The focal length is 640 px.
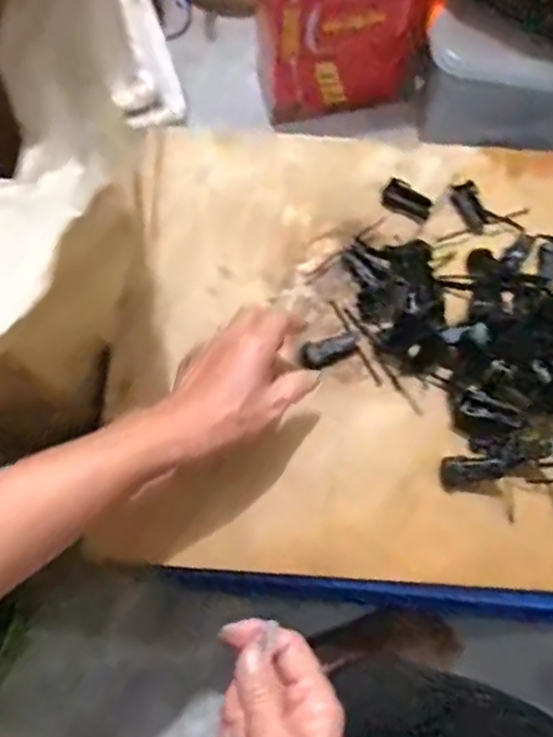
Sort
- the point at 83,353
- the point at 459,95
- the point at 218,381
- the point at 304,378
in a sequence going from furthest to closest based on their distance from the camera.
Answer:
the point at 459,95
the point at 83,353
the point at 304,378
the point at 218,381

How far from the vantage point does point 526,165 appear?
604 millimetres

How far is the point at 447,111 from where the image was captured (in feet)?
2.656

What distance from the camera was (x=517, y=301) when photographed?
541mm

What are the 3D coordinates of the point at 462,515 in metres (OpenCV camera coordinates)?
(0.143, 0.113, 0.488)

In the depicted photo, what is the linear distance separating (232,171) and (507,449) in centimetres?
34.0

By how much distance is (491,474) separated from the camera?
19.27 inches

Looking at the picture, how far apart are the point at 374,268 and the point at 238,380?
195mm

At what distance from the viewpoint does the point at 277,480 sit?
1.634 feet

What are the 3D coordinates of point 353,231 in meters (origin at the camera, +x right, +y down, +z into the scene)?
(0.068, -0.121, 0.577)

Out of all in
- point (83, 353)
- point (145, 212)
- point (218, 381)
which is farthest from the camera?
point (145, 212)

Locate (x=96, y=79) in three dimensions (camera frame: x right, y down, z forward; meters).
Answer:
(-0.215, -0.344, 0.786)

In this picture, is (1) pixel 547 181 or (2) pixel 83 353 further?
(1) pixel 547 181

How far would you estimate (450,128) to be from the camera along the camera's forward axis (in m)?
0.814

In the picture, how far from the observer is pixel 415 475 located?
505mm

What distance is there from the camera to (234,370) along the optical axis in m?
0.425

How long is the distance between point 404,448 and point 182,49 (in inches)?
31.76

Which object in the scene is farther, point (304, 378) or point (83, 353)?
point (83, 353)

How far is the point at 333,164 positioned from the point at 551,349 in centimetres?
25.4

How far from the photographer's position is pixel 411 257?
0.552m

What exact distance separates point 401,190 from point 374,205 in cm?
2.6

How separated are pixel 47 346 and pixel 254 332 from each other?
0.152m

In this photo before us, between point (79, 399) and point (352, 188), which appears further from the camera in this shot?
point (352, 188)
